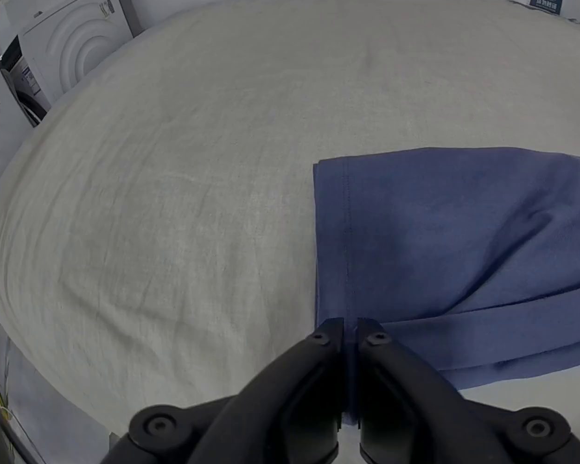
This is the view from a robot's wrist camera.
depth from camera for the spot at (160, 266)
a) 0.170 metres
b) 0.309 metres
a

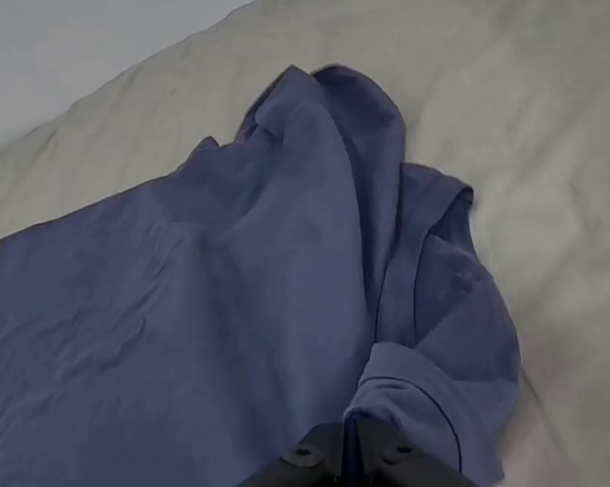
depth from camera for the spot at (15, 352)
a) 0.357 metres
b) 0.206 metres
a

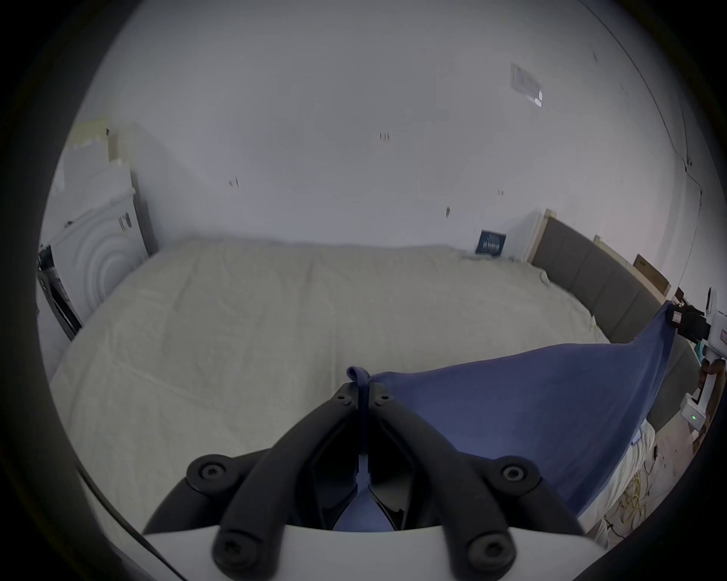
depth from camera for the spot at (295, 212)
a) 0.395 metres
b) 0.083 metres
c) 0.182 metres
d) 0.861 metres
d

